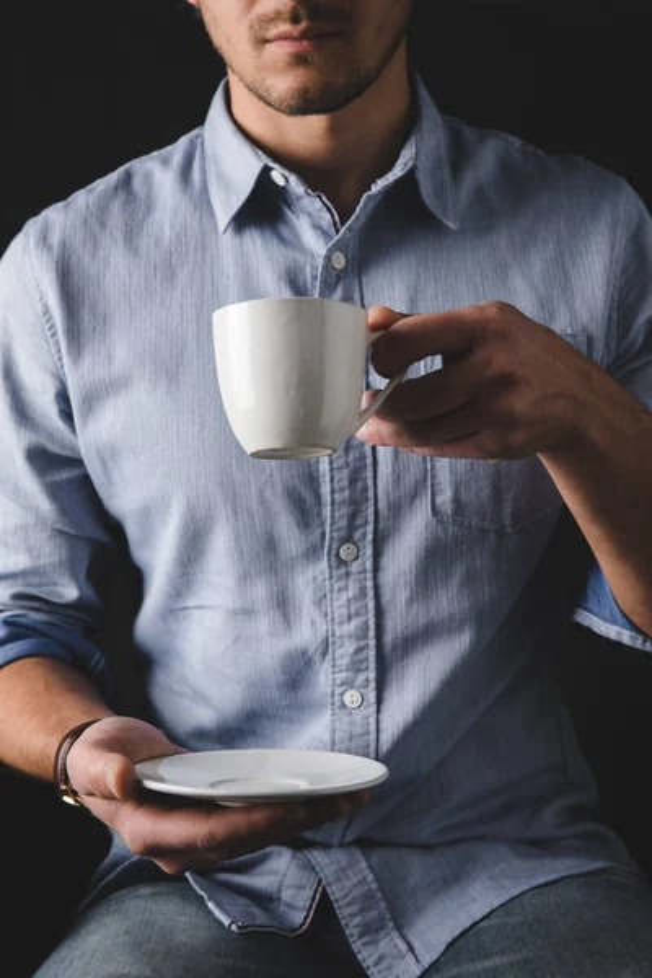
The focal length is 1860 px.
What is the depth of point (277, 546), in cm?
130.4
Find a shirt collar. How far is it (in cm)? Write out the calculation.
Location: (250, 160)
Edges: (207, 160), (449, 160)
Apparent span = 449 − 207 = 242 px
Real span ≈ 17.8 cm
Depth = focal length × real span ÷ apparent span = 1860 × 17.8 ÷ 242 = 136.8 cm
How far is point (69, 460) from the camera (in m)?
1.380
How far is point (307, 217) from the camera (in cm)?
135.0
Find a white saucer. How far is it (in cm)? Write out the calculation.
Location: (259, 773)
Edges: (139, 776), (387, 773)
Apparent span = √((387 − 139)² + (776 − 773)²) = 248 px
Real span ≈ 14.6 cm
Depth = focal length × real span ÷ apparent span = 1860 × 14.6 ÷ 248 = 109.5 cm
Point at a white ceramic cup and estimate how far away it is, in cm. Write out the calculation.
Location: (294, 374)
Edges: (246, 302), (339, 444)
Apparent span = √((339 − 246)² + (444 − 302)²) = 170 px
Real span ≈ 9.2 cm
Depth = focal length × real span ÷ apparent span = 1860 × 9.2 ÷ 170 = 100.7 cm
